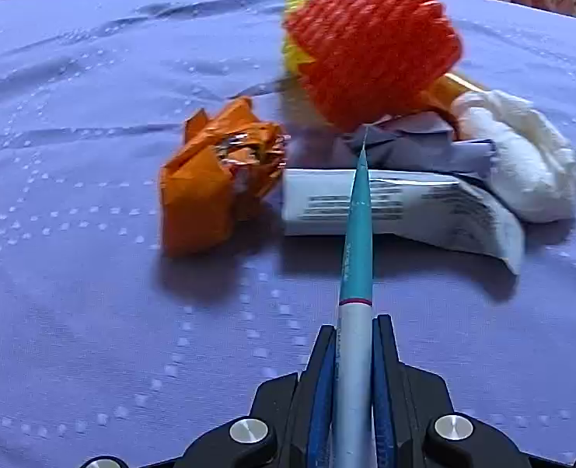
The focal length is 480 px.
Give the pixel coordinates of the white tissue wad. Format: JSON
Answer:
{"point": [533, 163]}
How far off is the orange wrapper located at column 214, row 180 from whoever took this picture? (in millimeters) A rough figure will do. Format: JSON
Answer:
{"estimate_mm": 158}
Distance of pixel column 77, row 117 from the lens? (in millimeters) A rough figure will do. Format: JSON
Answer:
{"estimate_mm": 242}
